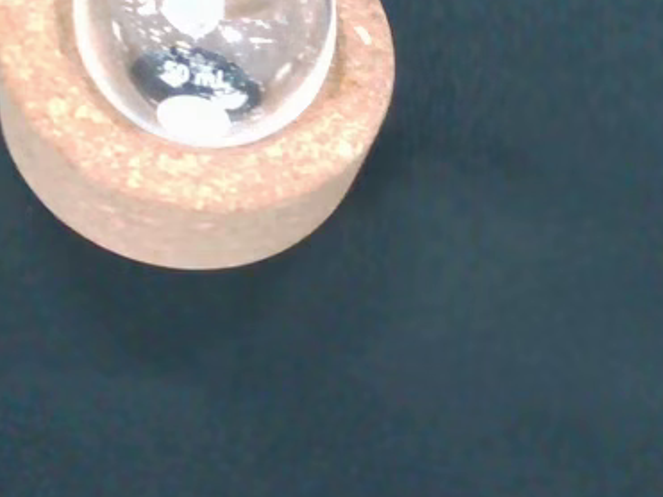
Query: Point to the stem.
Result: stem not visible
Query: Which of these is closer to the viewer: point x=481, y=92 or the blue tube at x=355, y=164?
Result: no blue tube in this image
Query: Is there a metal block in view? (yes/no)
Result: no
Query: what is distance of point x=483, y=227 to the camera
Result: 247 millimeters
